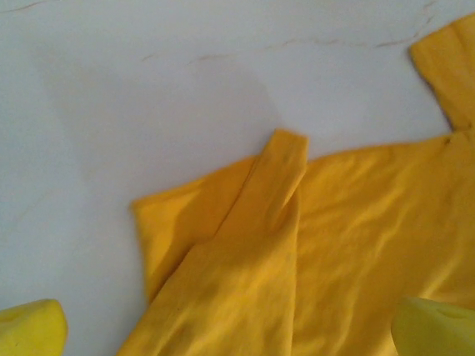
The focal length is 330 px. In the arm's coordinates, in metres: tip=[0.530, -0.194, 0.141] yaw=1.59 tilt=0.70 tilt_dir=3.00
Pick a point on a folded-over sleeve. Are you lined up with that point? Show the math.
Folded-over sleeve: pixel (277, 187)
Where the gripper would land if it went straight down: (206, 295)
Offset right in the picture: about 0.045 m
Offset up in the picture: about 0.064 m
Picture right, in the arm's axes = (cos(yaw), sin(yaw)) = (cos(1.59), sin(1.59)) = (-0.019, 1.000)
Picture up, in the arm's axes = (-sin(yaw), cos(yaw)) = (-1.000, -0.019)
Move = offset right * picture right + offset up * picture up = 0.045 * (-0.019, 1.000) + 0.064 * (-1.000, -0.019) = (-0.065, 0.044) m
Goal = tip + move = (0.530, -0.194) + (-0.065, 0.044) = (0.465, -0.150) m
Length of the move = sqrt((-0.065)^2 + 0.044^2) = 0.078 m
Lined up (within 0.02 m)? 0.078 >= 0.02, so no
